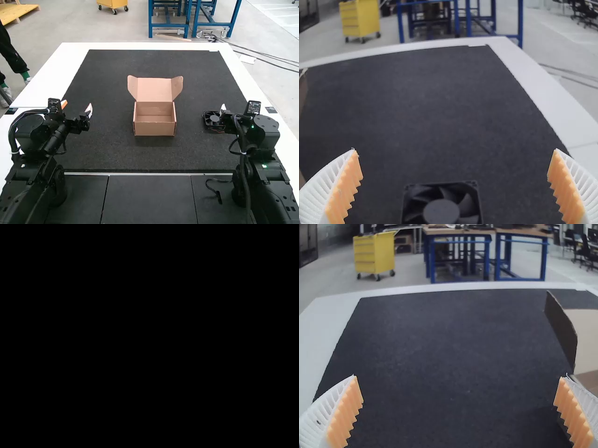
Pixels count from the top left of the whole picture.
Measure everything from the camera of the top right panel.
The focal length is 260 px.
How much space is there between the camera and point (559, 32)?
150.29 inches

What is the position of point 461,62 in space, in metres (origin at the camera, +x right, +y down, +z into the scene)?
(0.031, -0.174, 0.792)

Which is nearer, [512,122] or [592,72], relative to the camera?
[512,122]

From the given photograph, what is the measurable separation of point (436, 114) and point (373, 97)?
0.194 m

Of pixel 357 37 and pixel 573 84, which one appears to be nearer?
pixel 573 84

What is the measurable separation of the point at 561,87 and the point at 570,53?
2675 millimetres

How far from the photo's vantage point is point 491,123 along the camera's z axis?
48.4 cm

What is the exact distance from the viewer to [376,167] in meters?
0.390

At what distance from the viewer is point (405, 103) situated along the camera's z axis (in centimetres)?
57.3

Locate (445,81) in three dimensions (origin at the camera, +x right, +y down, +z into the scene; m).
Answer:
(-0.016, -0.092, 0.661)

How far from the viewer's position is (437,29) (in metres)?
3.899

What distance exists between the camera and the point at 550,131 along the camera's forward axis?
17.67 inches

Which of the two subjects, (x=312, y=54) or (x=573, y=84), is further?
(x=312, y=54)

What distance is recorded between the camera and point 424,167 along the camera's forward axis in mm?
390

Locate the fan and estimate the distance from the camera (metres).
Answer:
[441, 205], 0.287 metres

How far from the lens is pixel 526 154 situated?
401 millimetres

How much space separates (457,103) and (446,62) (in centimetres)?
28.4

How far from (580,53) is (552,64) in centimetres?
79.8
